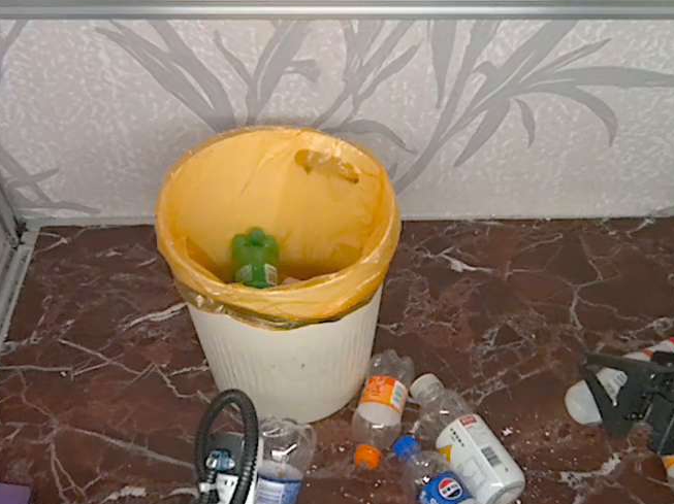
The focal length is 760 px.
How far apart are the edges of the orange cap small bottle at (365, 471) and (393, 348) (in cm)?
17.6
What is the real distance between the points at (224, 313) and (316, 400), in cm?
22.1
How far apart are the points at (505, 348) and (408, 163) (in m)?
0.331
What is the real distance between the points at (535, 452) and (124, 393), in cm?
55.2
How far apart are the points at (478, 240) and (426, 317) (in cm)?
18.5
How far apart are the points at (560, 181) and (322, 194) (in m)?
0.462
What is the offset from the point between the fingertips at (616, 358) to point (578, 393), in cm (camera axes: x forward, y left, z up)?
29.1, -5.6, -7.1
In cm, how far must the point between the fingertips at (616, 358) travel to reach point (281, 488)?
31.9
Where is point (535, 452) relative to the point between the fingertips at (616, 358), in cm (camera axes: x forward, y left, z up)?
29.4, -0.2, -14.8
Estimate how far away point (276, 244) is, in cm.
102.9
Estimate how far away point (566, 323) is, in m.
1.106
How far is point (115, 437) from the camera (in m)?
0.989
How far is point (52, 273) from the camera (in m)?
1.169
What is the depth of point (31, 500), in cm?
91.6
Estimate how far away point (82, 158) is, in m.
1.170
